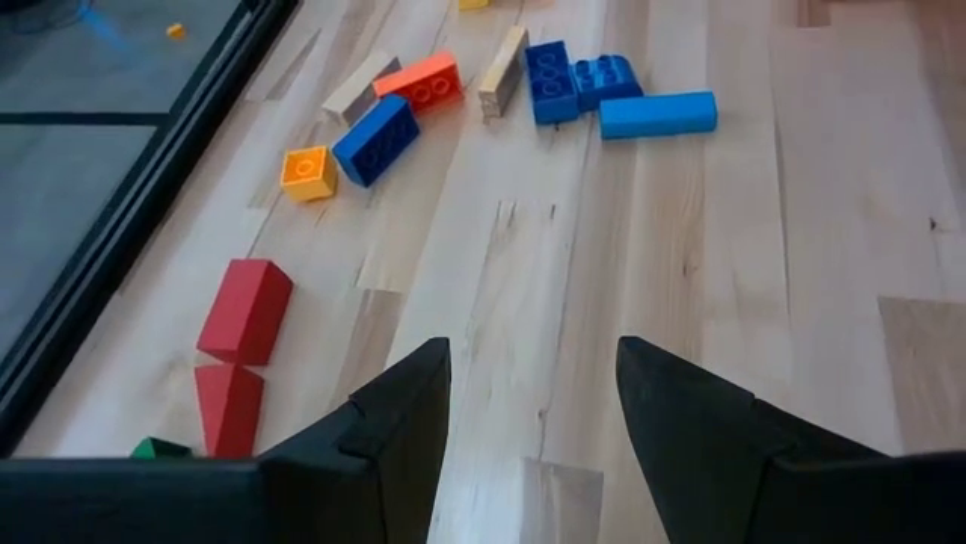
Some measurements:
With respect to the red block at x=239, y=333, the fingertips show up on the right side of the frame.
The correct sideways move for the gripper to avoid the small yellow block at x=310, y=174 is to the right.
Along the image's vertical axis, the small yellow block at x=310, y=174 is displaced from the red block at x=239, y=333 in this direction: up.
